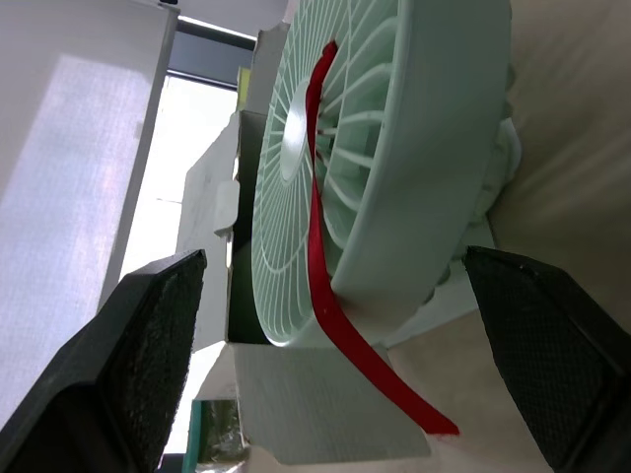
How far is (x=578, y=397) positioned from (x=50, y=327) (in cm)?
90.2

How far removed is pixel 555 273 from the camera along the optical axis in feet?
0.243

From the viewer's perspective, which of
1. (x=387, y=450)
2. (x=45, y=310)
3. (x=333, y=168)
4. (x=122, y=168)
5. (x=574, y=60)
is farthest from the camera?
(x=122, y=168)

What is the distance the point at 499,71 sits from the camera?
6.9 centimetres

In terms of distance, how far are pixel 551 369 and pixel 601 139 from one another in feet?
0.236

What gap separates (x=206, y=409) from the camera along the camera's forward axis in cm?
47.7

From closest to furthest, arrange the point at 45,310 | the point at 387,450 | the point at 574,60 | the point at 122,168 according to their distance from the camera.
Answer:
the point at 574,60 → the point at 387,450 → the point at 45,310 → the point at 122,168

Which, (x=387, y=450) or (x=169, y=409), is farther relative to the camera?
(x=387, y=450)

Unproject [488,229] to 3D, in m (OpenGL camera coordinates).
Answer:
(0.063, 0.002, -0.143)

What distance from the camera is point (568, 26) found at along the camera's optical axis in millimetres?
121

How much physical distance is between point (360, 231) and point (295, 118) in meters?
0.086

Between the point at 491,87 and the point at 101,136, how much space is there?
3.361ft

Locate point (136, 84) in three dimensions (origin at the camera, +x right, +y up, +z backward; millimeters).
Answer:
(-470, 390, -999)

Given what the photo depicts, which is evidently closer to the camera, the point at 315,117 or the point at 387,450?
the point at 315,117

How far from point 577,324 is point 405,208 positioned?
0.113 ft

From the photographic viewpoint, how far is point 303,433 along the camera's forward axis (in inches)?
6.13

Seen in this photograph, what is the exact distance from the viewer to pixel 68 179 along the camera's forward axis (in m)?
0.847

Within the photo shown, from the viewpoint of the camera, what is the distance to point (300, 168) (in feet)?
0.423

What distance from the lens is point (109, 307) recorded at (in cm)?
6.5

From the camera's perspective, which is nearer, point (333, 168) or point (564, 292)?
point (564, 292)

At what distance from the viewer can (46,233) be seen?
79.5 cm

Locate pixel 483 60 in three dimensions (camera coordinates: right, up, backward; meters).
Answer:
(0.030, 0.031, -0.069)
